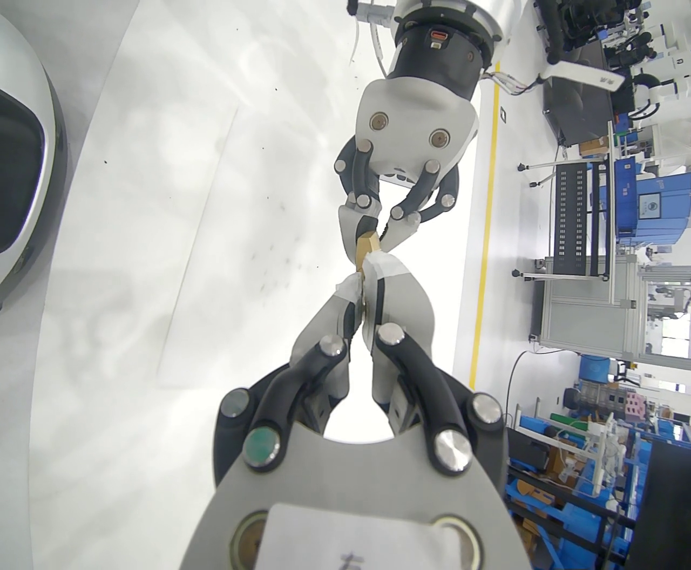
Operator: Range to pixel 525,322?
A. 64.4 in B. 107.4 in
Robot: B. 107.4 in
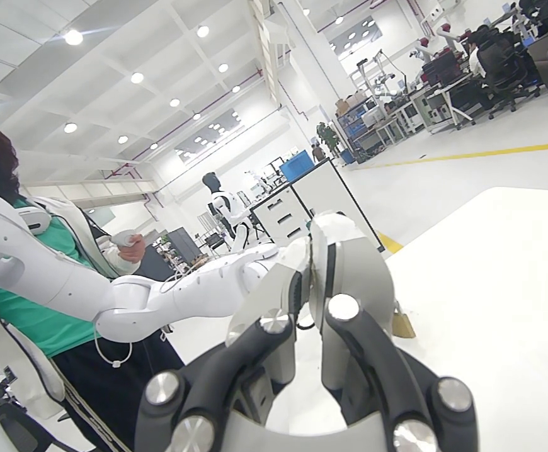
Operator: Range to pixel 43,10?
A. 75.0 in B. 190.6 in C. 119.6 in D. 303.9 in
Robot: C. 119.6 in
